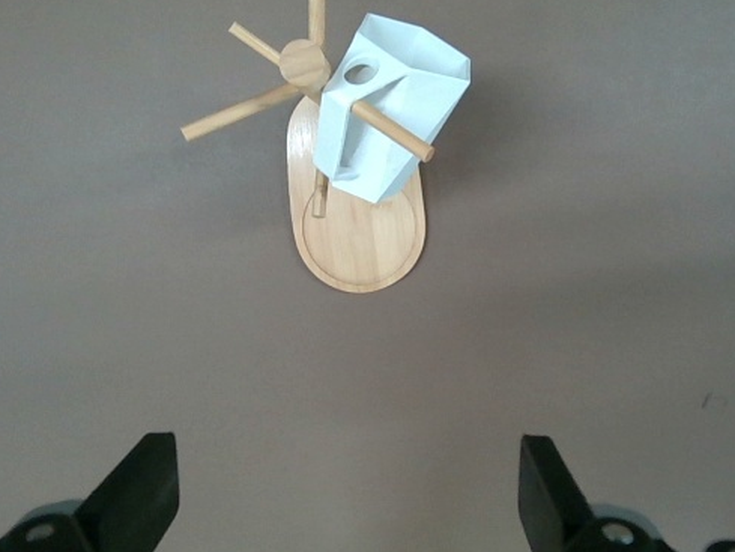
the cup at pixel (418, 100) horizontal side vs hand	right
the rack at pixel (367, 244) distance from viewpoint	60.4 centimeters
the cup at pixel (418, 100) approach-axis distance ahead of gripper	19.2 centimeters
the rack at pixel (367, 244) up/down from approach axis (gripper frame)	up: 2.9 centimeters
